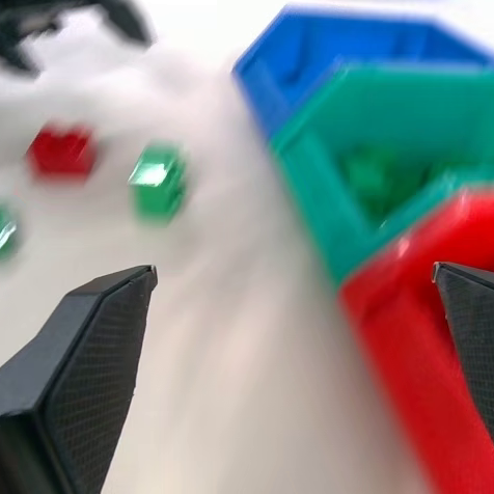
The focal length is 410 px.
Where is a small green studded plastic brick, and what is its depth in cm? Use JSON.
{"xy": [157, 182], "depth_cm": 21.5}
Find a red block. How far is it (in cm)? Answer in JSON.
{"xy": [58, 152], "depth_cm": 24.2}
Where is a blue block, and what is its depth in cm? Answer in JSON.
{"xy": [302, 47], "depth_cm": 32.6}
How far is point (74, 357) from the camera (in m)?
0.062
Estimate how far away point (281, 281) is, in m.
0.208
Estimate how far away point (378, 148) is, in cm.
26.2
